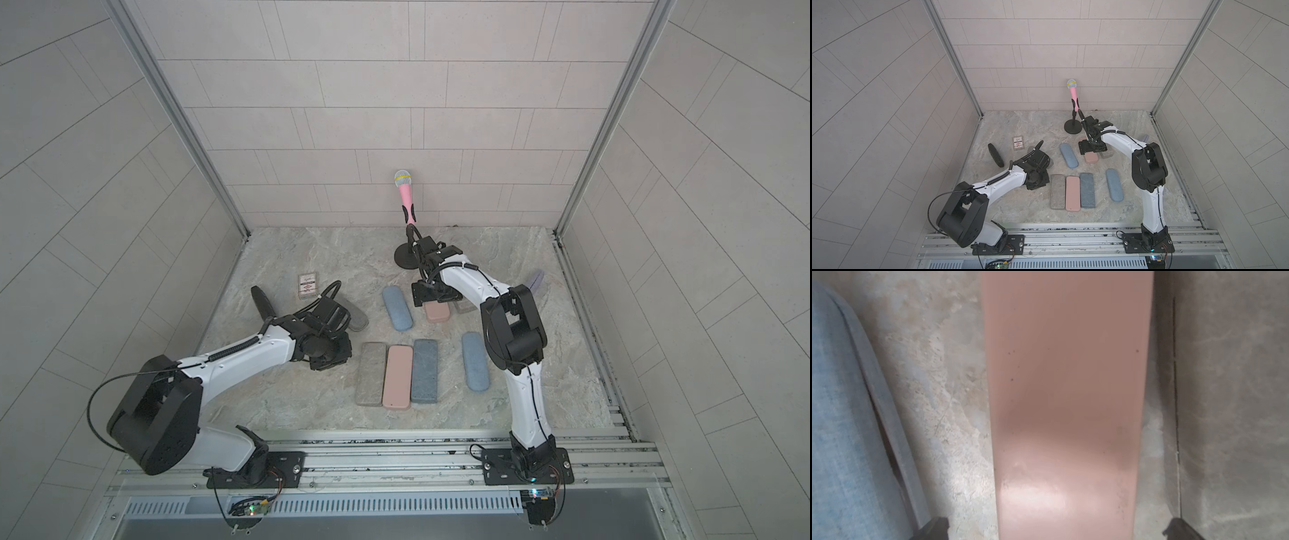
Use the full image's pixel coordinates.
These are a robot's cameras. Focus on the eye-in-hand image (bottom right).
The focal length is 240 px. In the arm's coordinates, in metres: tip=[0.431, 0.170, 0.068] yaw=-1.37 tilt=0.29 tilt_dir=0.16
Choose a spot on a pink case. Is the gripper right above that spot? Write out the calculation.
Pink case: at (1066, 343)
Spot straight below the gripper: (1058, 492)
Error right in the picture ≈ 0.003 m
Error up in the picture ≈ 0.066 m
Picture right, in the arm's axes = (cos(yaw), sin(yaw)) = (cos(-1.37), sin(-1.37)) = (0.199, -0.980)
Picture up, in the arm's axes = (-sin(yaw), cos(yaw)) = (0.980, 0.199)
Move = error right * picture right + error up * picture up = 0.003 * (0.199, -0.980) + 0.066 * (0.980, 0.199) = (0.065, 0.010) m
New position = tip + move = (0.431, 0.170) + (0.065, 0.010) = (0.496, 0.180) m
Length of the move = sqrt(0.065^2 + 0.010^2) = 0.066 m
Lined up (within 0.02 m)? 0.066 >= 0.02, so no
